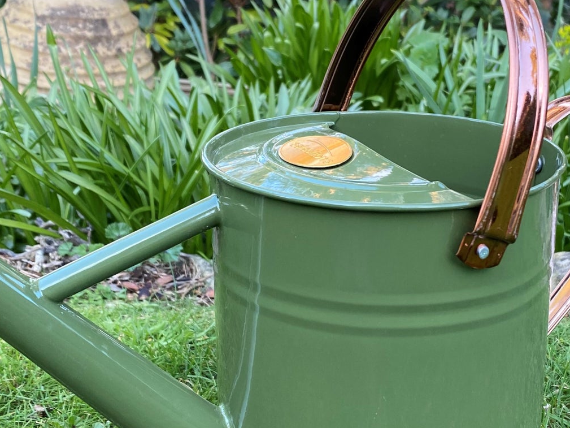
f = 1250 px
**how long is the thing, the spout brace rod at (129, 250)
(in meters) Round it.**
Estimated 0.11m.

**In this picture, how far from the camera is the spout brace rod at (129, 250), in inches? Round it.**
Around 28in.

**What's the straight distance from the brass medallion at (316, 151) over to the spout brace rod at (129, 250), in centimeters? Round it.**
About 12cm.

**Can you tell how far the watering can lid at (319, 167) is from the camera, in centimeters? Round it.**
About 72cm from the camera.

